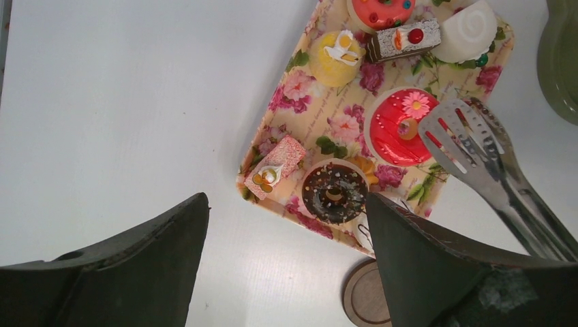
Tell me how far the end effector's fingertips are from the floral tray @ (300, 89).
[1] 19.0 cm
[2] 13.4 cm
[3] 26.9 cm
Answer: 1
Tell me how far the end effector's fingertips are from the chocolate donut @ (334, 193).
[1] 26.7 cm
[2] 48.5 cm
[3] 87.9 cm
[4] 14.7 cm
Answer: 4
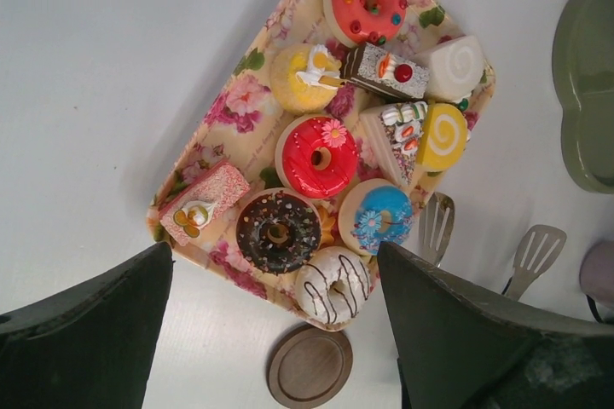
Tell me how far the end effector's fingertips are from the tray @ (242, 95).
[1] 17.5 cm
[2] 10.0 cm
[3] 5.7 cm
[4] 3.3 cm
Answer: 1
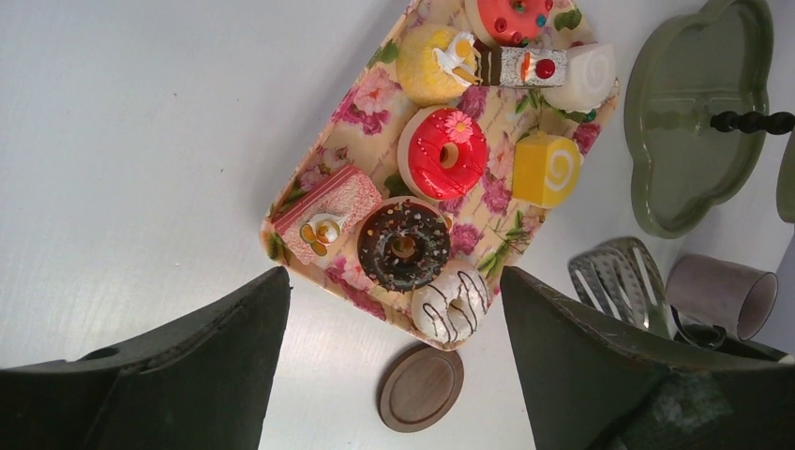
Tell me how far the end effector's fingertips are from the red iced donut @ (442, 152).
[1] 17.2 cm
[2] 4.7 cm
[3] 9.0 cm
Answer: 1
